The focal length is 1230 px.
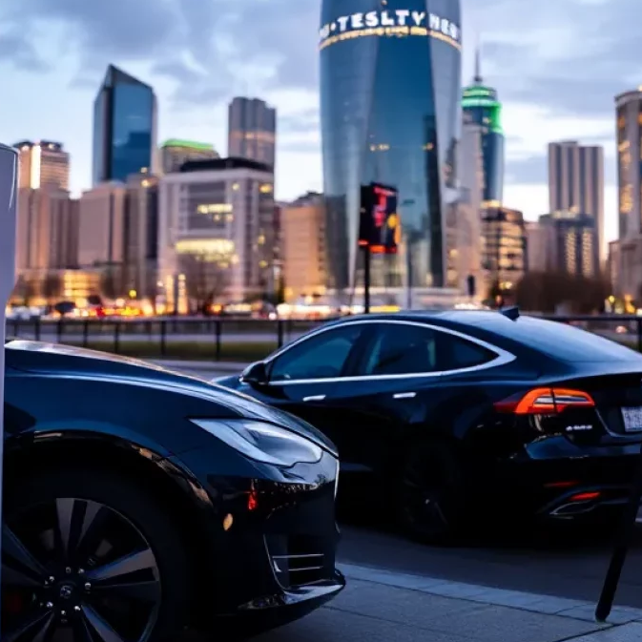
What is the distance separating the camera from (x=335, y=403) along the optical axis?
8.82m

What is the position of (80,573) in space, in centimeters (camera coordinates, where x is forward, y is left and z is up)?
(447, 85, -90)

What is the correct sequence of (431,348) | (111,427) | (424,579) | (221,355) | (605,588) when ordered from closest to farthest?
(111,427) → (605,588) → (424,579) → (431,348) → (221,355)

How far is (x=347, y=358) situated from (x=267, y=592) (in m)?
4.40

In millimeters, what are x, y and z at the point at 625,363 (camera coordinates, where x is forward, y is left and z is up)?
(8013, -1993, -282)

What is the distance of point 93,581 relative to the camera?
4465mm

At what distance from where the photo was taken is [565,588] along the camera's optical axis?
6.81 metres

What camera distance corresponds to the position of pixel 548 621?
5631 mm

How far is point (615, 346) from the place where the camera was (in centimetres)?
842

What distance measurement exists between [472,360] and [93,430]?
4.08m

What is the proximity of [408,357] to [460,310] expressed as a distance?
67cm

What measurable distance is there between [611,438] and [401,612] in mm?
2317

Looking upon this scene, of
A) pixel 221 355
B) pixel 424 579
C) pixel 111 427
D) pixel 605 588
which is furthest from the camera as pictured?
pixel 221 355

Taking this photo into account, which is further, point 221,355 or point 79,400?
point 221,355

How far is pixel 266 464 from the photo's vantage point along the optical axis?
15.9ft

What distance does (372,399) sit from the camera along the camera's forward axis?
8.54 metres

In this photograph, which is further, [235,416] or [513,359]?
[513,359]

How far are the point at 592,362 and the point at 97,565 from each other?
14.0 feet

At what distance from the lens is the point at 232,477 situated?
4685mm

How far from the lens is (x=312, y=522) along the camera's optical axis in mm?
4928

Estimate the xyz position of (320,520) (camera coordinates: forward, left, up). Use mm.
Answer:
(4977, 3, -798)

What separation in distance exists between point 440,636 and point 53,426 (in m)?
2.00
